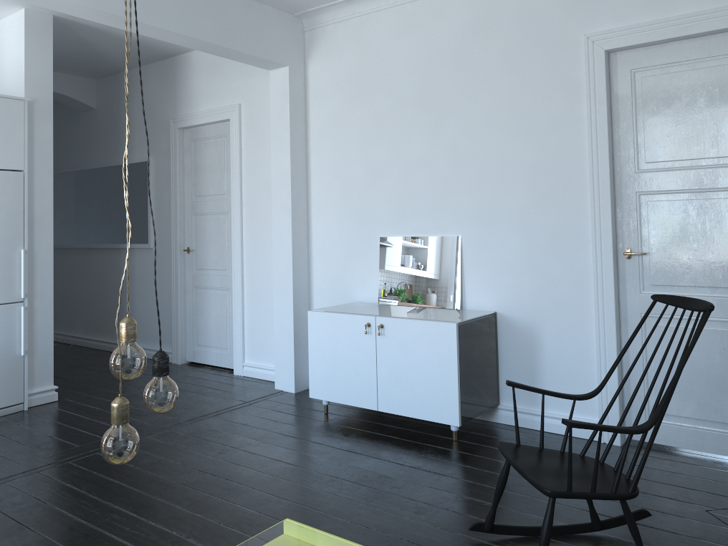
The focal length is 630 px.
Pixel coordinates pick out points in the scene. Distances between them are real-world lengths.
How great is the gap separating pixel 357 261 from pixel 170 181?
2.48m

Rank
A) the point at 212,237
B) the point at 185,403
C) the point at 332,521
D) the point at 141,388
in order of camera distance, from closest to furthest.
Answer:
the point at 332,521, the point at 185,403, the point at 141,388, the point at 212,237

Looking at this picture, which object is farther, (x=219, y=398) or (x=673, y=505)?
(x=219, y=398)

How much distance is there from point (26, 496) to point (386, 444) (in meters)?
1.95

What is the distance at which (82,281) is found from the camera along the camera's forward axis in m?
7.48

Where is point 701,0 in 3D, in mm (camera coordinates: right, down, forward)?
(1880, -1512, 3361)

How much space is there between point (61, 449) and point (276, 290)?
6.28 ft

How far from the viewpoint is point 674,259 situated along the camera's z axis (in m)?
3.64

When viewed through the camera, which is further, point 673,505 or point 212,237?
point 212,237

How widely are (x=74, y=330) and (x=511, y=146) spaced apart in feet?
19.2

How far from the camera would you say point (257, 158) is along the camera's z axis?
18.3ft

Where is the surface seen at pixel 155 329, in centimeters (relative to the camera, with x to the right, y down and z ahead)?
(-216, 57, 665)

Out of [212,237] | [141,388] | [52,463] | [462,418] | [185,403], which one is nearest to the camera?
[52,463]

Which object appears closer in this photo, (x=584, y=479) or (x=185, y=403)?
(x=584, y=479)

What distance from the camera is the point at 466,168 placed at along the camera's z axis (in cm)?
433

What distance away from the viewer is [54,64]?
6.41 metres

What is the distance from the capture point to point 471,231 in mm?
4350

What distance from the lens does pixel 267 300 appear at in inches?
221

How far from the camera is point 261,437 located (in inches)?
164

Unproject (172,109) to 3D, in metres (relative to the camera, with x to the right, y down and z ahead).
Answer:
(-1.95, -1.66, 6.29)

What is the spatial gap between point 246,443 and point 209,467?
1.34 feet

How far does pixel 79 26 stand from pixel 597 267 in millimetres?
4608

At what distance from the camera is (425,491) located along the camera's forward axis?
10.8ft
